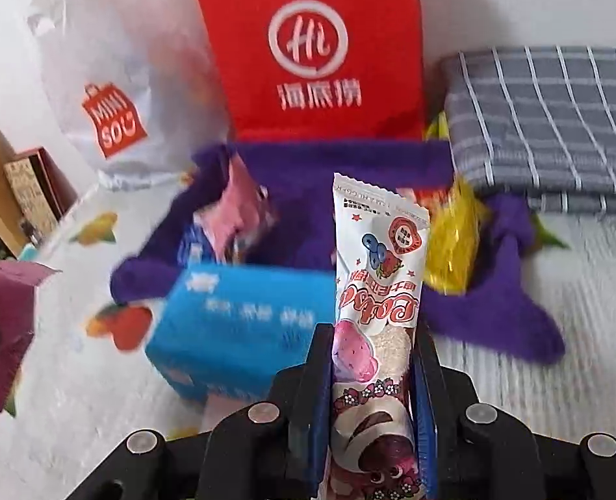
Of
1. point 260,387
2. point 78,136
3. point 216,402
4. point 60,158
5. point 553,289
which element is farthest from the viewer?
point 60,158

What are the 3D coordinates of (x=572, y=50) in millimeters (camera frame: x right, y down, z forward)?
(320, -251, 372)

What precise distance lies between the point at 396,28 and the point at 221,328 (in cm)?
31.1

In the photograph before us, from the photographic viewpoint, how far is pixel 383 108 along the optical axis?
40.4 centimetres

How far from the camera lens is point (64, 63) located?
0.387m

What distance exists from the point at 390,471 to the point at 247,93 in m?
0.427

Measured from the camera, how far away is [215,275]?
0.933 feet

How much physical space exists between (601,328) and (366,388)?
0.826 feet

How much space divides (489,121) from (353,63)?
0.498 feet

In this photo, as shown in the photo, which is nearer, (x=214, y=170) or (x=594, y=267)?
(x=594, y=267)

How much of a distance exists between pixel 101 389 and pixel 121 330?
62 millimetres

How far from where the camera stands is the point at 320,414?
0.269ft

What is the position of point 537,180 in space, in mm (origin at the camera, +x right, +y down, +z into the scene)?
(197, -60, 303)

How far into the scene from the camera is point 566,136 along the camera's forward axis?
1.083 feet

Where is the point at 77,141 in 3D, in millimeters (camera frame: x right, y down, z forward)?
(-342, -150, 499)

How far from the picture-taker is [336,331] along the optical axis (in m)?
0.108

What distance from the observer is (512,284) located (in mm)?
250

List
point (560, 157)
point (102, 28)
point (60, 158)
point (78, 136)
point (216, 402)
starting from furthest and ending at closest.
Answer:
1. point (60, 158)
2. point (78, 136)
3. point (102, 28)
4. point (560, 157)
5. point (216, 402)

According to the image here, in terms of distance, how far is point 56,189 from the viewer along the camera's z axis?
792 millimetres

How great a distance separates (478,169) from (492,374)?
0.181 metres

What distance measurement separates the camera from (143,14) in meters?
0.380

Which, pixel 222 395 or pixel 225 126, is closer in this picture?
pixel 222 395
